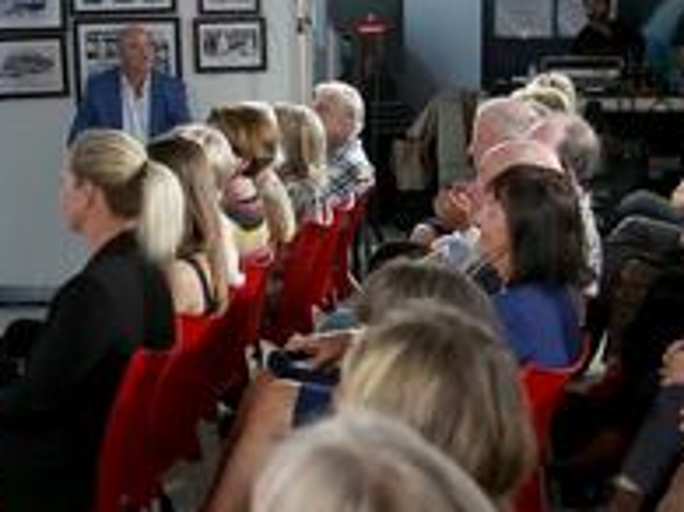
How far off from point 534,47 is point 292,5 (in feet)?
19.0

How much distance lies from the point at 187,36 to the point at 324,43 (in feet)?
11.1

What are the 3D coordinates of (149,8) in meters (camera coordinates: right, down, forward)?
(-1.01, -1.28, 10.18)

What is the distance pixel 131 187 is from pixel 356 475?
321 centimetres

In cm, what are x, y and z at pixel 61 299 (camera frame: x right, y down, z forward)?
(-70, 11, 482)

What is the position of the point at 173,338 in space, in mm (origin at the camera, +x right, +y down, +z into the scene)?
(-442, 216, 5056)

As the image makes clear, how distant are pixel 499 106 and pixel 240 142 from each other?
976 mm

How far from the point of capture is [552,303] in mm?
4761

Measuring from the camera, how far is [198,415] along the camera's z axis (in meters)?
5.28

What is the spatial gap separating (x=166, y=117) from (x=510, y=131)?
120 inches

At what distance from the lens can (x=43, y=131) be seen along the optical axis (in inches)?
405

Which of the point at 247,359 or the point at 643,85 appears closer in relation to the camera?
the point at 247,359

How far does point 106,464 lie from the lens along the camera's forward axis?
4428 millimetres

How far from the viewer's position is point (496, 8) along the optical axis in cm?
1591

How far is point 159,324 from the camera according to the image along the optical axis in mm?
4957

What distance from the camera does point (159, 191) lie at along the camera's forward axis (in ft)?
16.5

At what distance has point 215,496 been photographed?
15.9ft

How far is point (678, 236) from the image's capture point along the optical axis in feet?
25.3

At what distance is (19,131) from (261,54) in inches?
53.3
